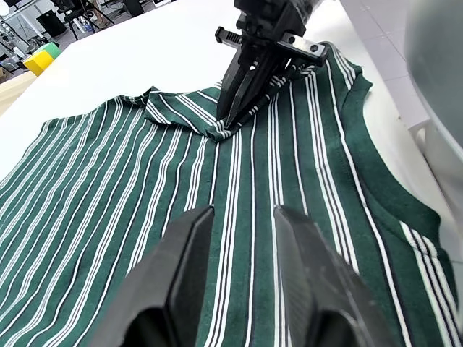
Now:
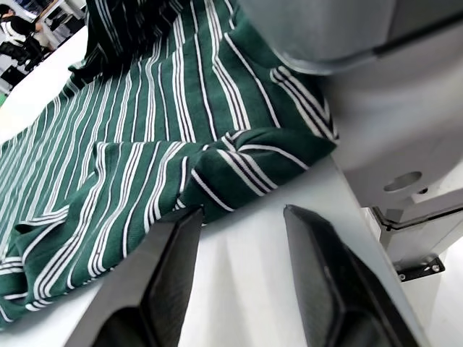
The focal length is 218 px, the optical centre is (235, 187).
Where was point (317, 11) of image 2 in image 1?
moved
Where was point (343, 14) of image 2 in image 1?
moved
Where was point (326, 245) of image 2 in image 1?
on the gripper
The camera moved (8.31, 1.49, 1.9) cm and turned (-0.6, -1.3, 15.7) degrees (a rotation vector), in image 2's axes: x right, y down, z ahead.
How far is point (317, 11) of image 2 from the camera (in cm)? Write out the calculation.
In image 1: it moved, so can't triangulate
Depth by eye ≈ 6.4 cm
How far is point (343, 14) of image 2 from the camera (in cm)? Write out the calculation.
In image 1: it moved, so can't triangulate
Depth by eye ≈ 6.1 cm
